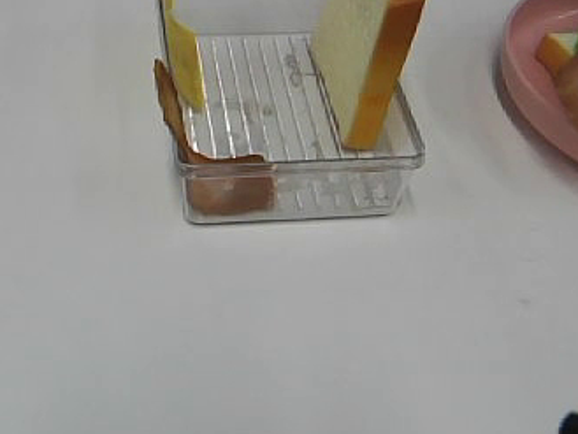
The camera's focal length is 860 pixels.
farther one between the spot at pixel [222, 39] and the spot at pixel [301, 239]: The spot at pixel [222, 39]
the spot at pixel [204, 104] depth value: 548 mm
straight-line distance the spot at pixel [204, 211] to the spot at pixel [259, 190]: 32 mm
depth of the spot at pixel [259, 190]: 470 mm
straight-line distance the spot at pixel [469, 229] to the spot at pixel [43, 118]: 262 mm
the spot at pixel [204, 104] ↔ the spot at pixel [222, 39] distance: 71 mm
